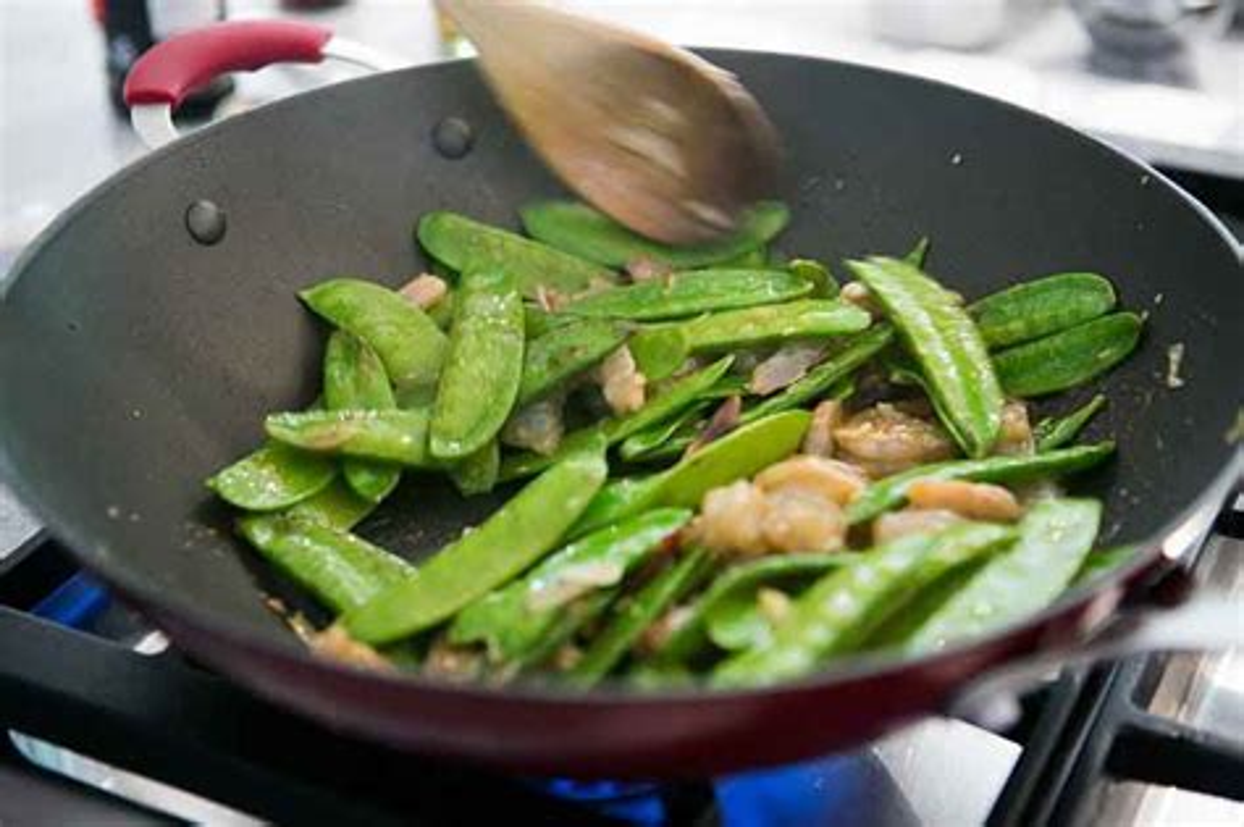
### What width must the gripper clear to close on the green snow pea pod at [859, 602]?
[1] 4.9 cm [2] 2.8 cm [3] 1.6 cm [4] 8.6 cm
3

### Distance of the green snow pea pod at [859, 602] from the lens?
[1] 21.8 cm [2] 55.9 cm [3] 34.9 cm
2

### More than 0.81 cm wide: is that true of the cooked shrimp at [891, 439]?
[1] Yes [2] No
1

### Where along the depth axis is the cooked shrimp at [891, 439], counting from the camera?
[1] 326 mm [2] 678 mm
2

